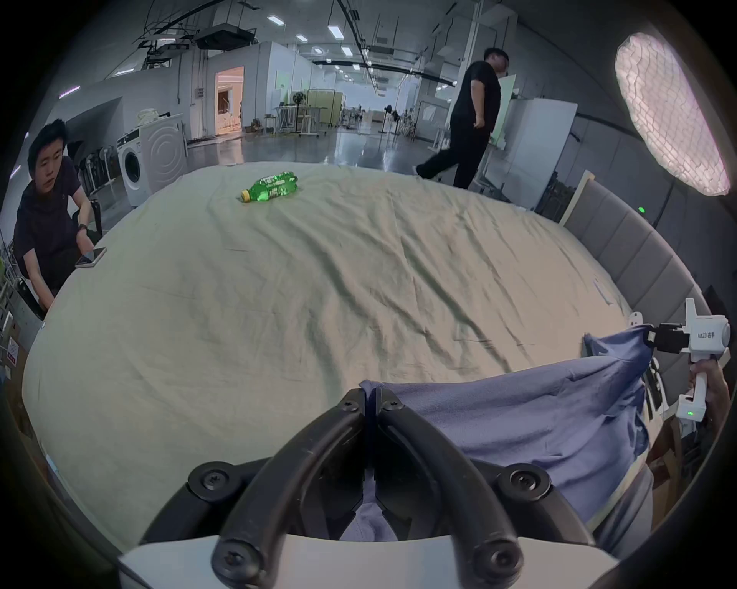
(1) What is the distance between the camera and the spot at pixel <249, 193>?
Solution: The depth is 470mm.
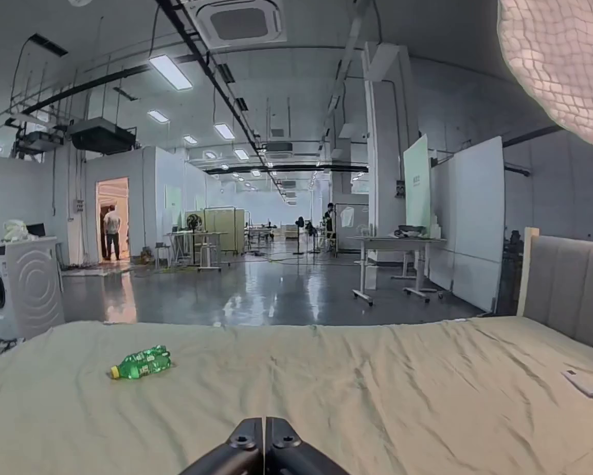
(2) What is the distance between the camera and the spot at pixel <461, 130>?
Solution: The depth is 6674mm.
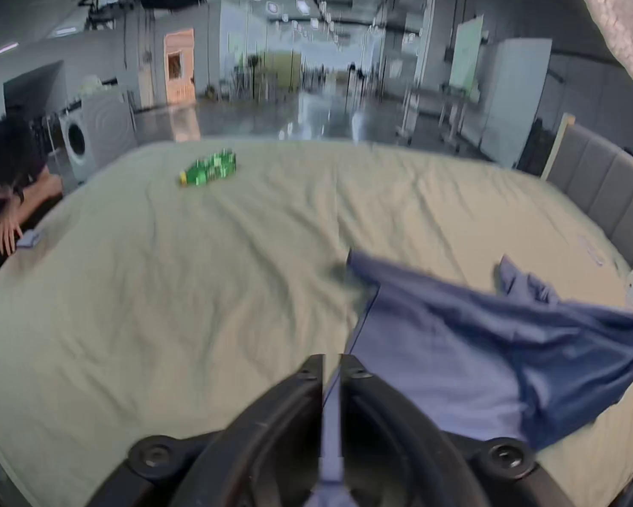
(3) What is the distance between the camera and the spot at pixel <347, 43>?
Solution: The depth is 4717mm.
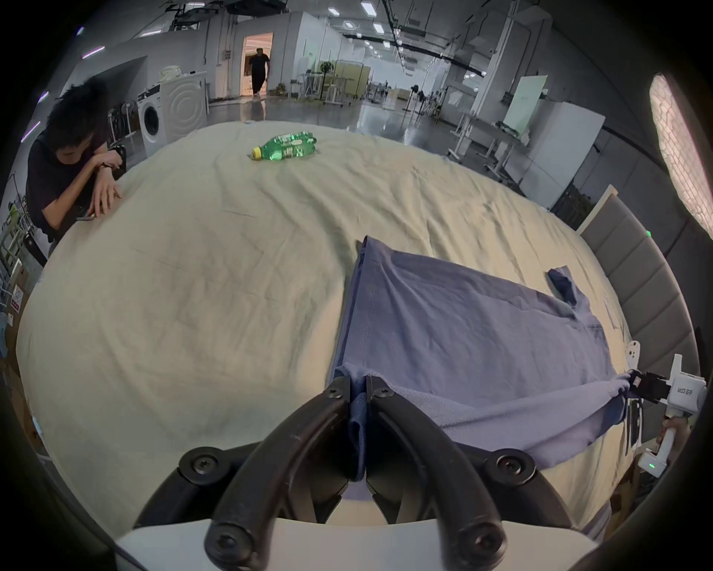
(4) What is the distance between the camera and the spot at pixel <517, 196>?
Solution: The depth is 658mm.
